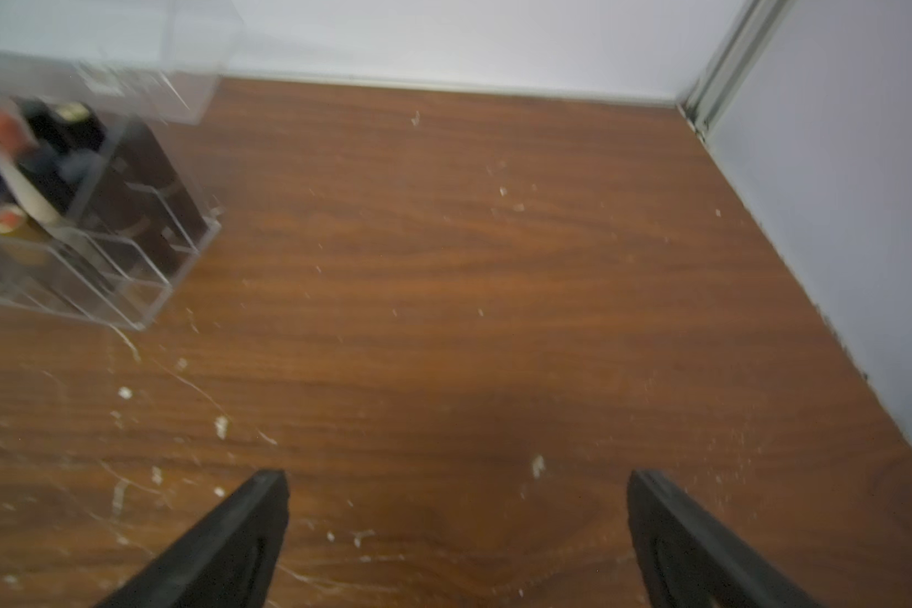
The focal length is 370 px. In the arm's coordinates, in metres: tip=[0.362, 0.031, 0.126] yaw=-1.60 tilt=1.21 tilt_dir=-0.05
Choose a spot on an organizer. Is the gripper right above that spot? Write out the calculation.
Organizer: pixel (75, 270)
Going straight down, the gripper lands at: (425, 557)
Offset right in the picture: about -0.201 m
Offset up in the picture: about 0.111 m
Picture right, in the arm's axes = (cos(yaw), sin(yaw)) = (cos(-1.60), sin(-1.60)) = (-0.029, -1.000)
Picture up, in the arm's axes = (-sin(yaw), cos(yaw)) = (1.000, -0.029)
Move = offset right * picture right + offset up * picture up = -0.201 * (-0.029, -1.000) + 0.111 * (1.000, -0.029) = (0.117, 0.198) m
New position = tip + move = (0.362, 0.031) + (0.117, 0.198) = (0.479, 0.229) m
Distance to move = sqrt(0.117^2 + 0.198^2) = 0.230 m
Lined up (within 0.02 m)? 0.230 >= 0.02, so no
